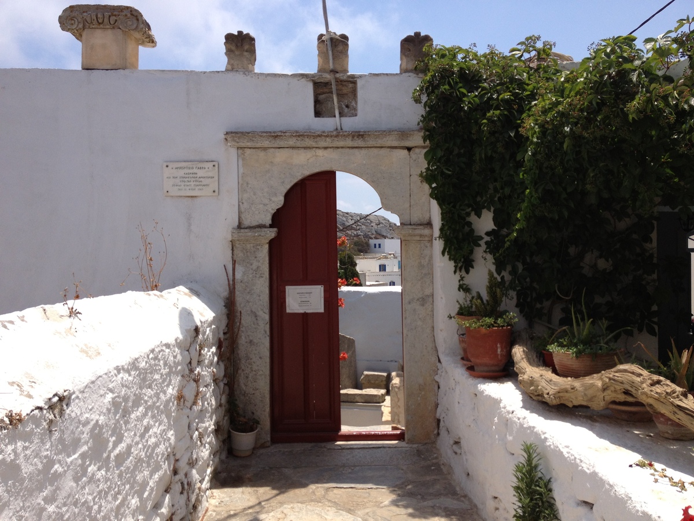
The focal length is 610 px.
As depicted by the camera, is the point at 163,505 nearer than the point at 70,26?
Yes

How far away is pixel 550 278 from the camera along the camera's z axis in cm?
435

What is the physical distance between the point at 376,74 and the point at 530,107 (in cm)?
153

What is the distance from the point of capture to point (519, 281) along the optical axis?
447cm

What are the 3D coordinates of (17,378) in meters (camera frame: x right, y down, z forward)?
(-0.94, 0.34, 1.76)

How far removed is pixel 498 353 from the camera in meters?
4.04

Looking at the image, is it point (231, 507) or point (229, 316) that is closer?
point (231, 507)

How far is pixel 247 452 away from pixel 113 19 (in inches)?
145

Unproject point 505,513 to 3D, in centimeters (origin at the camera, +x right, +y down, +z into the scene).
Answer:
(85, 136, 329)

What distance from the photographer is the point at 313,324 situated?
5402 millimetres

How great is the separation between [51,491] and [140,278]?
3.48 metres

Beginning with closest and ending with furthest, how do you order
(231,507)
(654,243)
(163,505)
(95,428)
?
(95,428)
(163,505)
(231,507)
(654,243)

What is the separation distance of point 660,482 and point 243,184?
3864 mm

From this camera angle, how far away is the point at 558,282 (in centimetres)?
438

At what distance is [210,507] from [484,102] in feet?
11.2

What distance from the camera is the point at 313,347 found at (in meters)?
5.41

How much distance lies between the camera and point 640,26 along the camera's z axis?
5.10 meters

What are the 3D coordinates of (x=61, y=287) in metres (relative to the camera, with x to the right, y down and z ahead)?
(-2.37, 0.22, 5.09)

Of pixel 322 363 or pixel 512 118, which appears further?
pixel 322 363

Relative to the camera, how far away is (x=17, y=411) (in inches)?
64.4

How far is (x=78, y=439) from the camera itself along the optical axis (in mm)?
2031

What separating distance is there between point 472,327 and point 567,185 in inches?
44.2

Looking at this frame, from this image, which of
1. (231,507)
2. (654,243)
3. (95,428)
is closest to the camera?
(95,428)
